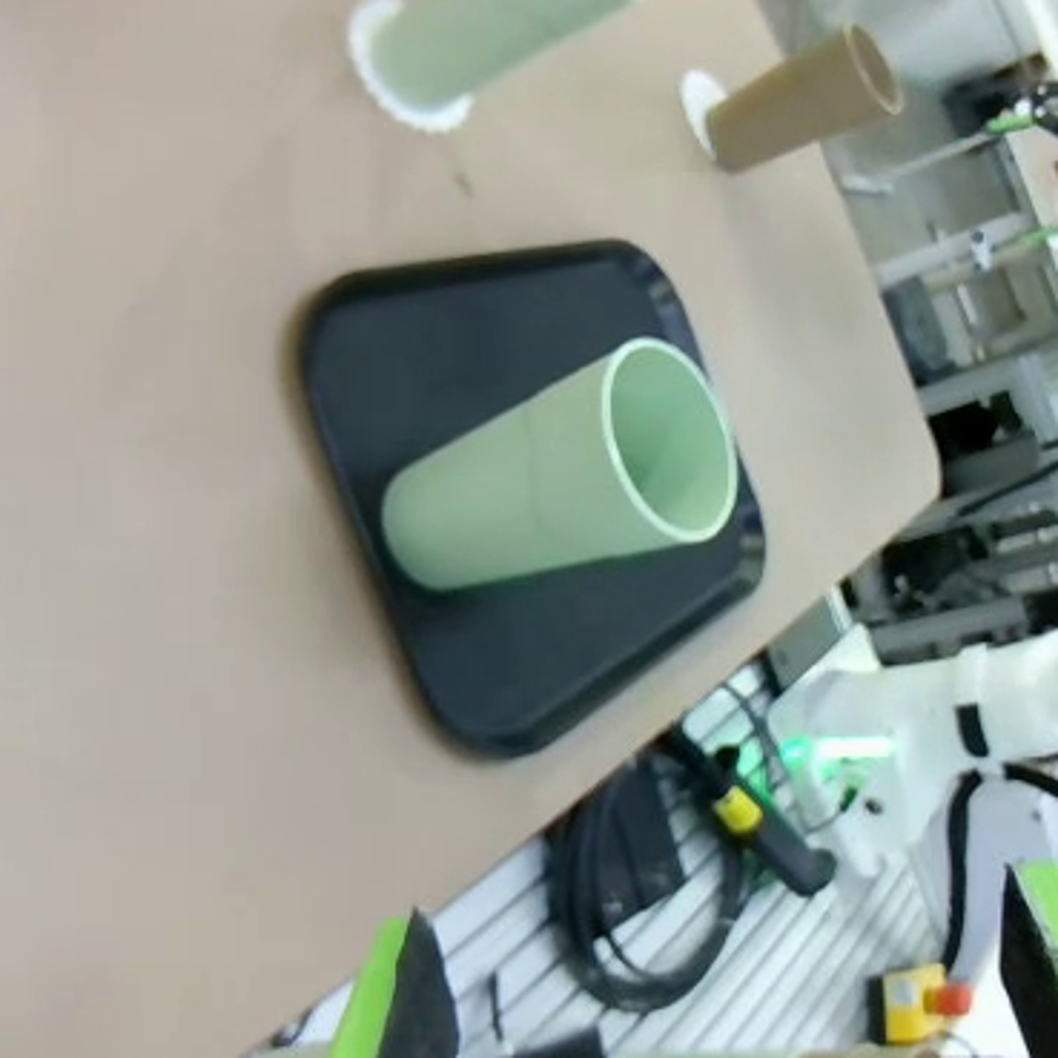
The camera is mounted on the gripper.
### From this photo, how wide is the cup at (609, 463)? Answer in a sentence.
The physical width of the cup at (609, 463) comes out to 7.2 centimetres.

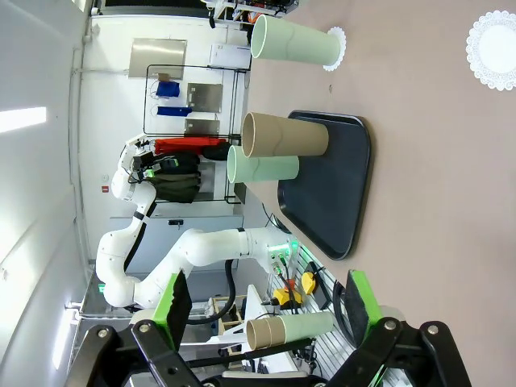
### From this photo, how wide is the tall brown matte tumbler at (269, 136)? Answer in a sentence.
The physical width of the tall brown matte tumbler at (269, 136) comes out to 6.8 centimetres.

